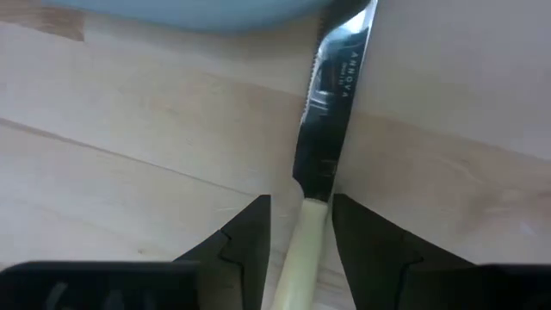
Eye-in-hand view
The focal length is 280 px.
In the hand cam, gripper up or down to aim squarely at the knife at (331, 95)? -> That's a move up.
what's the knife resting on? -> The knife is resting on a light wooden surface.
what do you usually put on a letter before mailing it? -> A postage stamp
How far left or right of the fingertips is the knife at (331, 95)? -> I'd say 0.7 cm to the right.
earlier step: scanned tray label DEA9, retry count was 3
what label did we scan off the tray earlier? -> DEA9
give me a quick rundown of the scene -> A knife with a shiny metal blade and a pale handle lies on light wood. Two black gripper fingers come in from the bottom, either side of the handle. Part of a smooth blue object shows at the top edge.
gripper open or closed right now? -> Partly open
